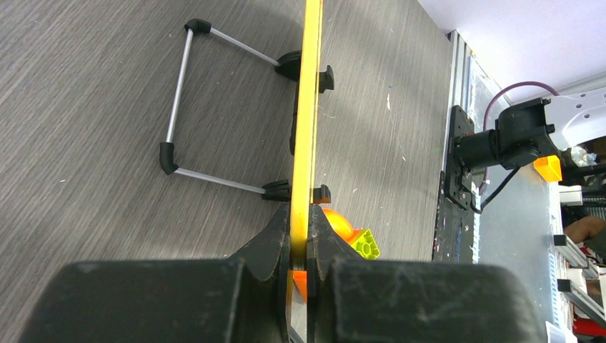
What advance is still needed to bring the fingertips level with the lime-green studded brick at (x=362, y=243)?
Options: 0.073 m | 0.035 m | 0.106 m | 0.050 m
0.073 m
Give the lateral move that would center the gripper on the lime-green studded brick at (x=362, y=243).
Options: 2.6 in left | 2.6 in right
2.6 in right
